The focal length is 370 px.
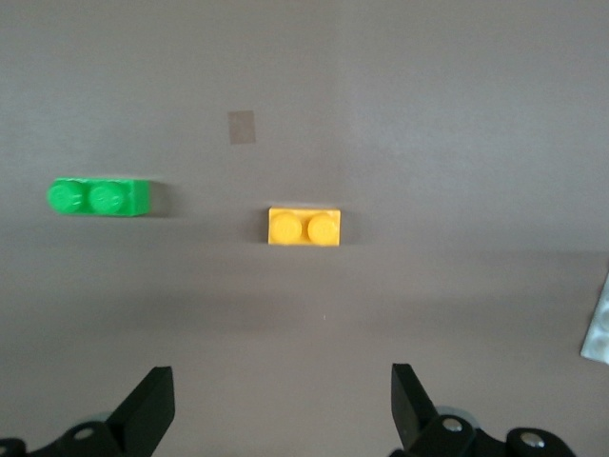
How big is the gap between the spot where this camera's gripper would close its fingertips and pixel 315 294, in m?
0.20

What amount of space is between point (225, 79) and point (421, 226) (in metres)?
0.23

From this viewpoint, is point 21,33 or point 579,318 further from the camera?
point 579,318

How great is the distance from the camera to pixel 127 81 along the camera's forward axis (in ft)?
1.09

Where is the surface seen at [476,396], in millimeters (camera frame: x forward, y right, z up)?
(391, 180, -175)

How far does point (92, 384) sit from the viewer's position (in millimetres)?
364

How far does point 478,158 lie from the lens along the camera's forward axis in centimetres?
35.9

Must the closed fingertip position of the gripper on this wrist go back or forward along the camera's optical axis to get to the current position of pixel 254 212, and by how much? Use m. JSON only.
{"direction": "forward", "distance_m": 0.188}

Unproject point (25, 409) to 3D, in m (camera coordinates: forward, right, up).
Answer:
(0.362, -0.279, -0.175)

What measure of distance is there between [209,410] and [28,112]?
330mm

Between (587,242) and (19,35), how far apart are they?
57.3cm

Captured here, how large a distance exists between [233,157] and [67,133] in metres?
0.15

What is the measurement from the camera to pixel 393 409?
14.6 centimetres

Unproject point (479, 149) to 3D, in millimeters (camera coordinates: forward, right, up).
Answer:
(358, 167, 81)

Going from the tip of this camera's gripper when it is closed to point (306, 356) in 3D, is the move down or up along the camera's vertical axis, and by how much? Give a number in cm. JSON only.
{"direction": "down", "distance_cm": 6.3}

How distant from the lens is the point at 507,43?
34.7 centimetres

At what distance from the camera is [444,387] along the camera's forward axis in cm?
38.7

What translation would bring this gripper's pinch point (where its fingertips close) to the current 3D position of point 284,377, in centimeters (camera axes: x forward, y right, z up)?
(21.1, -1.4, -8.5)

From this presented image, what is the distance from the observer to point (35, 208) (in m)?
0.34

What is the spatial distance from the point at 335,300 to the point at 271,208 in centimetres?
11.6

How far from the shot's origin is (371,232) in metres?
0.36

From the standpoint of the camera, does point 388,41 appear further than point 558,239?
No

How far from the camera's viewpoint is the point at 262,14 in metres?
0.33

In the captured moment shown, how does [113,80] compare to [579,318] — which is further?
[579,318]

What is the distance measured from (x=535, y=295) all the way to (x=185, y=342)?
36.1 cm
